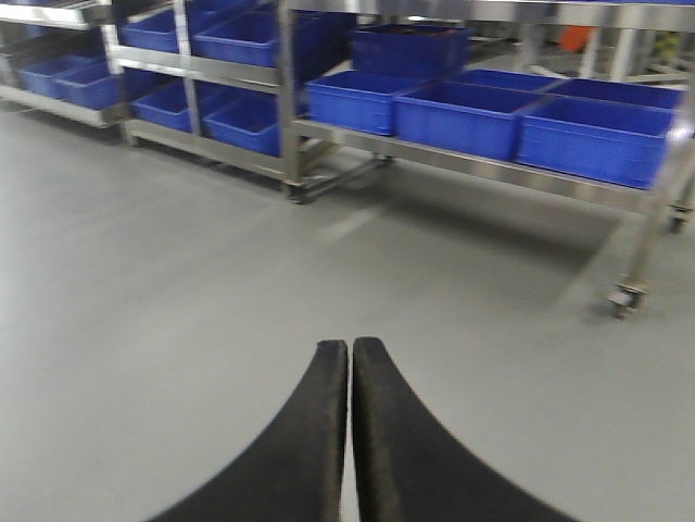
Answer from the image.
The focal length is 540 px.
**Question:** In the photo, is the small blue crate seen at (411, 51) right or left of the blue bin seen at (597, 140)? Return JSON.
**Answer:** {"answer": "left"}

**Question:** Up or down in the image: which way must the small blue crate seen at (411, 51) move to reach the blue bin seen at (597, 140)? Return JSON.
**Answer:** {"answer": "down"}

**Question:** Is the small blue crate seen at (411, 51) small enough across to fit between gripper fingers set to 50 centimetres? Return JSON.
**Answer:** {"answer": true}

